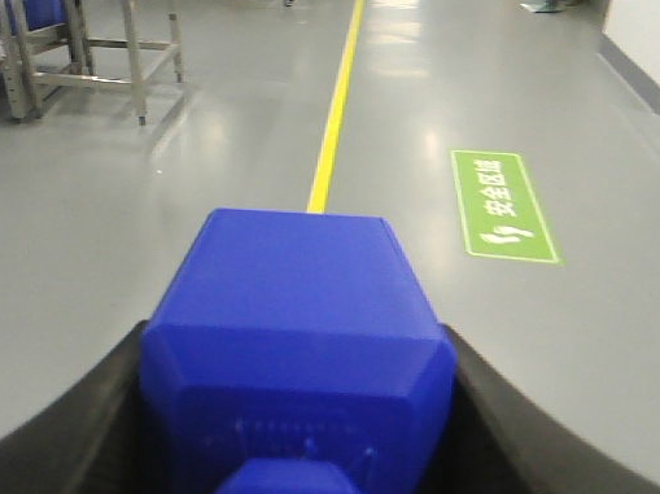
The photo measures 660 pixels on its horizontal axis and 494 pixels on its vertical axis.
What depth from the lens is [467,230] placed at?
2.080m

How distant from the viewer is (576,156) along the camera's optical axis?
2.574 m

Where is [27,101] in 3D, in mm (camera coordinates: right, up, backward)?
(-1281, 617, -2652)

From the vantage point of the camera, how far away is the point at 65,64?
322.0 centimetres

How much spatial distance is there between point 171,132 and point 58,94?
726 millimetres

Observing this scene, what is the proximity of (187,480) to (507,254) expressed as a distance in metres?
1.963

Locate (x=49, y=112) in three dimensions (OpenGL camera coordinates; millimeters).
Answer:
(-1227, 592, -2745)

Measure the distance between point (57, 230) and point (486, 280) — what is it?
1.307m

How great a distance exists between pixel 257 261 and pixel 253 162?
7.677 feet

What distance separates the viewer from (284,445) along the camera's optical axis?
87mm

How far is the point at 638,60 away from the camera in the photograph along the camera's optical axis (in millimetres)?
3237

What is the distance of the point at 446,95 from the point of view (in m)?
3.089

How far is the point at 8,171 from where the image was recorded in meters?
2.273

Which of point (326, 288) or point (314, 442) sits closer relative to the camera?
point (314, 442)

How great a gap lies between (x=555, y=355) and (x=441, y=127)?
139.4cm

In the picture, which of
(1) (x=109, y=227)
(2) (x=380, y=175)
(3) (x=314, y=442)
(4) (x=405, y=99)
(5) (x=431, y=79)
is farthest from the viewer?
(5) (x=431, y=79)

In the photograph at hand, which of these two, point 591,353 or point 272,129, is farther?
point 272,129

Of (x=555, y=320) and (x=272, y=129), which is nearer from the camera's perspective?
(x=555, y=320)

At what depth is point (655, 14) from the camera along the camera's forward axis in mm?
3059

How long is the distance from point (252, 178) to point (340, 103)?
2.759ft

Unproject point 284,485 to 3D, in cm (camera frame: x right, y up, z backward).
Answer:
(-0.6, -2.9, -8.1)

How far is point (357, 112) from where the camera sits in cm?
287.4

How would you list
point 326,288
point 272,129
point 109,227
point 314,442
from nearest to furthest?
1. point 314,442
2. point 326,288
3. point 109,227
4. point 272,129
